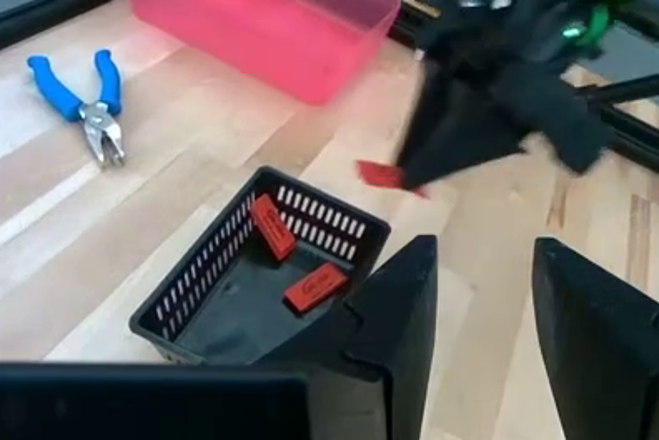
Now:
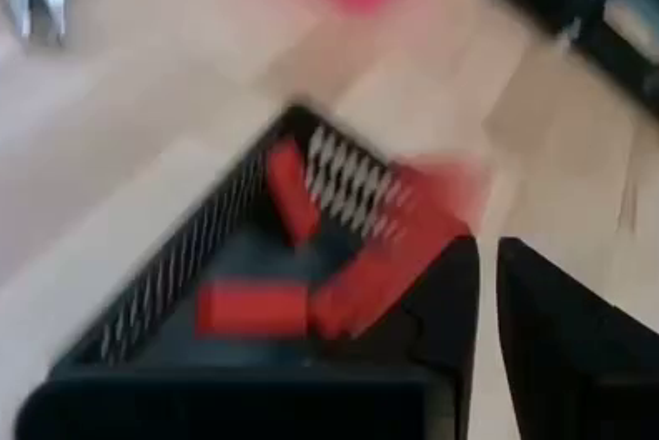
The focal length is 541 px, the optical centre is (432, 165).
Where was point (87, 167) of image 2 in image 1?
[145, 230]
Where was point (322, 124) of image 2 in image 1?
[284, 182]
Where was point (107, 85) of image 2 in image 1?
[152, 182]
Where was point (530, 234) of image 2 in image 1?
[464, 235]
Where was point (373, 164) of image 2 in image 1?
[319, 197]
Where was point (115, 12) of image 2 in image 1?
[152, 137]
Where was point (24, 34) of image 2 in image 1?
[100, 160]
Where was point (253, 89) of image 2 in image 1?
[246, 168]
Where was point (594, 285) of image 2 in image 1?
[523, 266]
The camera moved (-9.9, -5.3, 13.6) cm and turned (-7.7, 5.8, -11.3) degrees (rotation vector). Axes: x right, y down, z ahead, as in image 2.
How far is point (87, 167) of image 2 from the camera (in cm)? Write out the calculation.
Same point in image 1: (145, 230)
Lens distortion: small
Corrected for the turn = (145, 230) rotated by (7.7, -5.8, 11.3) degrees = (70, 93)
Shift in y = 93 − 167 = -74 px
Pixels from centre = 93 − 165 = -72 px
Depth = (focal length × move down − pixels from centre × move ahead) / shift = (541 × (-5.3) − (-72) × 13.6) / (-74) = (-2867.3 − (-979.2)) / (-74) = -1888.1 / (-74) = 25.5 cm
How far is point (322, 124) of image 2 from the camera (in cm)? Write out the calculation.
Same point in image 1: (284, 182)
Lens distortion: small
Corrected for the turn = (284, 182) rotated by (7.7, -5.8, 11.3) degrees = (229, 73)
Shift in x = 229 − 322 = -93 px
Pixels from centre = 229 − 432 = -203 px
Depth = (focal length × move right − pixels from centre × move ahead) / shift = (541 × (-9.9) − (-203) × 13.6) / (-93) = (-5355.9 − (-2760.8)) / (-93) = -2595.1 / (-93) = 27.9 cm
